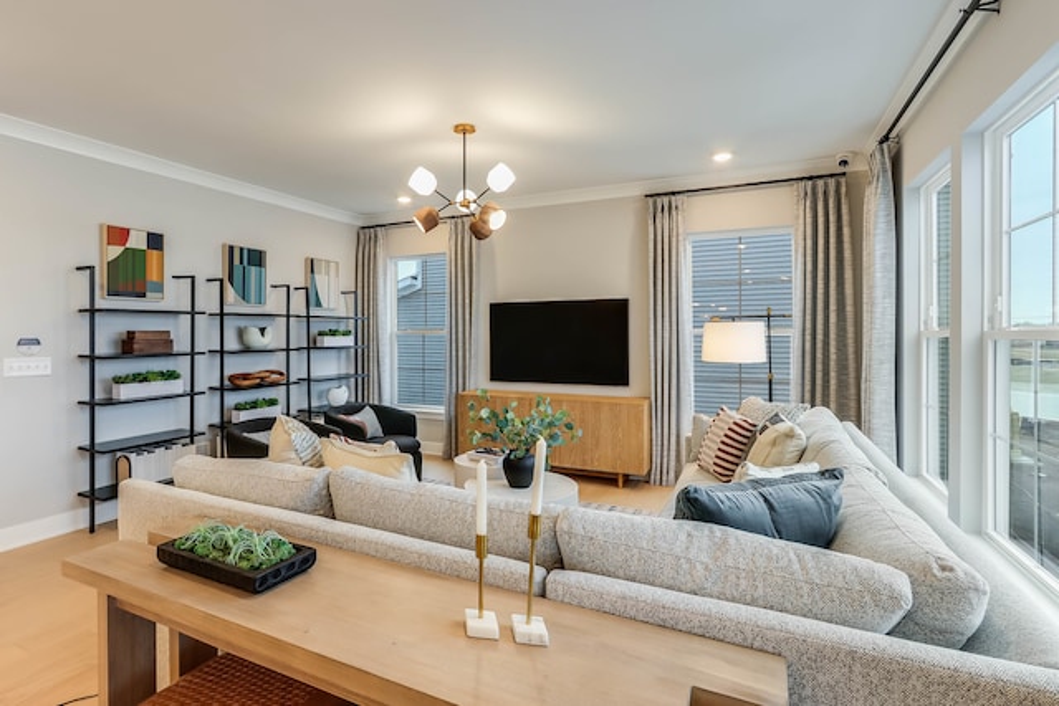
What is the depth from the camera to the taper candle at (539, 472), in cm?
109.0
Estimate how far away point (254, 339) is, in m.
4.852
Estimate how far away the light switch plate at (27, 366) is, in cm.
352.1
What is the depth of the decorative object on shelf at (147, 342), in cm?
394.3
